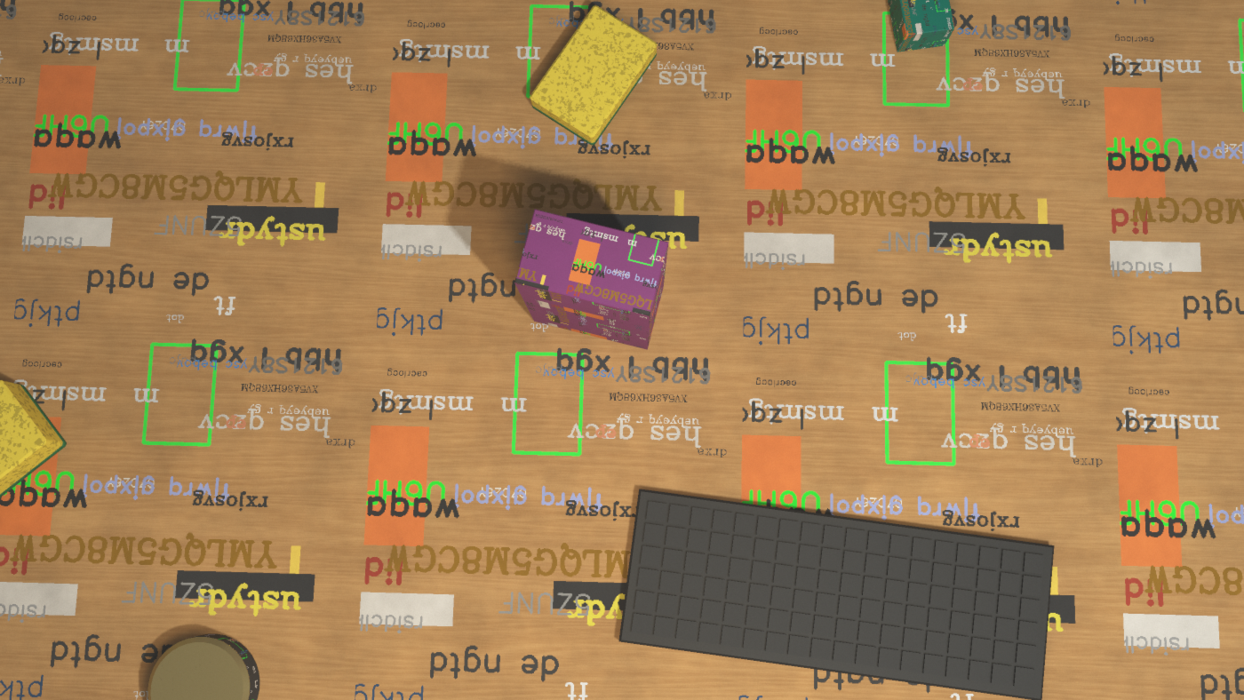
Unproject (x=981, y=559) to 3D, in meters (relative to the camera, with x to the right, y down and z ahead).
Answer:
(0.305, 0.178, 0.983)

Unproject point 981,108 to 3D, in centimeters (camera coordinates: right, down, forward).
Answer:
(32.9, -22.1, 106.0)

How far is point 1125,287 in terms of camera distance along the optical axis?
1.033m

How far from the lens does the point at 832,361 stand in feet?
3.369

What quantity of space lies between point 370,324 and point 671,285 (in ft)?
0.893

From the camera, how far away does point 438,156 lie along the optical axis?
1059 millimetres

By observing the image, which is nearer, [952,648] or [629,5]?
[952,648]

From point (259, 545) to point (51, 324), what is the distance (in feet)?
0.912

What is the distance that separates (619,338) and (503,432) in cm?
13.3

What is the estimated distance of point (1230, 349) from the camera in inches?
40.31

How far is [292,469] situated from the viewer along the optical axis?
3.342ft

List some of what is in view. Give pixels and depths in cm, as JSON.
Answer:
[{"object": "box", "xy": [592, 278], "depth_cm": 86.7}]

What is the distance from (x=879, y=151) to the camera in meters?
1.055

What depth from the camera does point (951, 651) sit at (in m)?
0.972

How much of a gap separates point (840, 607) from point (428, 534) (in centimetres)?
35.9

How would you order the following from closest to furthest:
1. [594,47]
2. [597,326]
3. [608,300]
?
1. [608,300]
2. [597,326]
3. [594,47]

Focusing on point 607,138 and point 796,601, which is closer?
point 796,601

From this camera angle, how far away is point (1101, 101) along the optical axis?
1059 millimetres
